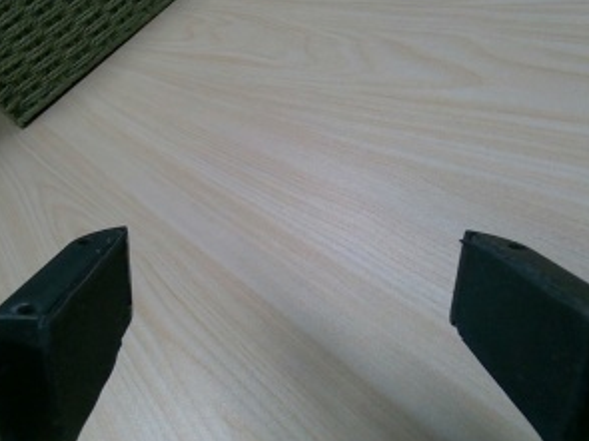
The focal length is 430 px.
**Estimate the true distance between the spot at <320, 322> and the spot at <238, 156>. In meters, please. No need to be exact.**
0.11 meters.

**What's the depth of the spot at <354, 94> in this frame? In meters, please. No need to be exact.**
0.22 meters.

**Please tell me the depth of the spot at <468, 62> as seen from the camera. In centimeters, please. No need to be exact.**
21 centimeters.

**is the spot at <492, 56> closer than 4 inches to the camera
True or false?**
False.

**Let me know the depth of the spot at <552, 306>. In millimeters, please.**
73 millimeters.

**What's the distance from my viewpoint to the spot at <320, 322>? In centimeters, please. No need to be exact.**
15 centimeters.

